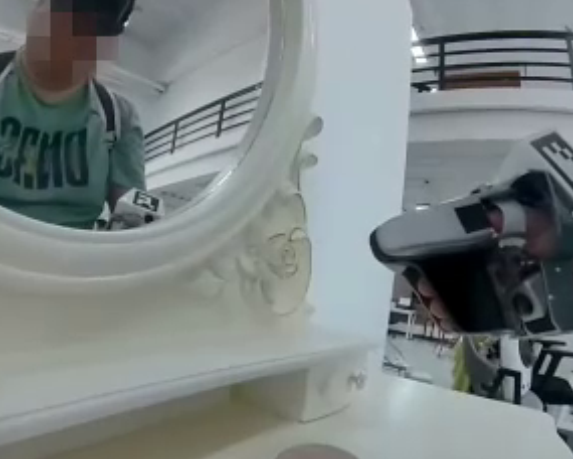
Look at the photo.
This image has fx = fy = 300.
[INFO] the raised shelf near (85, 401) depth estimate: 0.13 metres
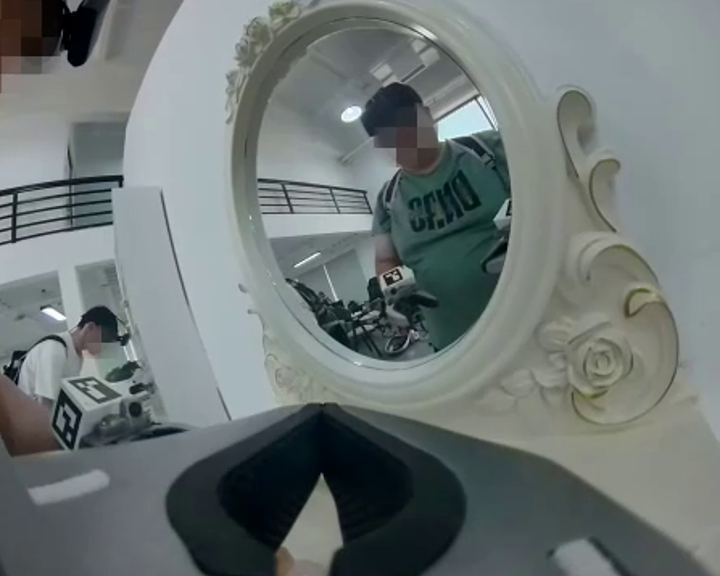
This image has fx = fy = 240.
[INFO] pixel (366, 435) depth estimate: 0.08 metres
